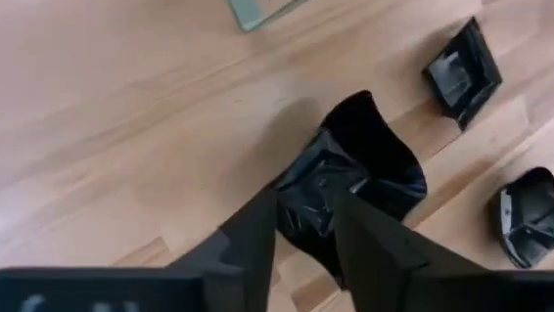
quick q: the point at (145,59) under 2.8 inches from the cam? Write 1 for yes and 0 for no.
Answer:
0
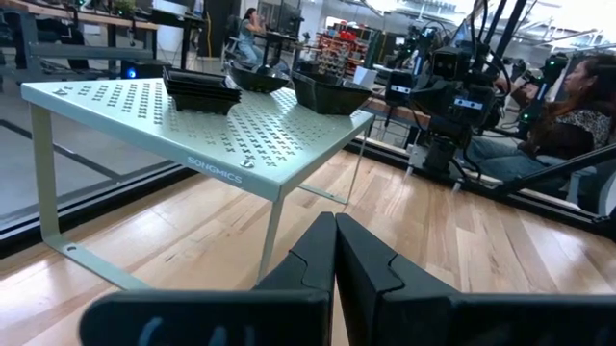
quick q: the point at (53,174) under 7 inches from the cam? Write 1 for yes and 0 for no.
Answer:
0
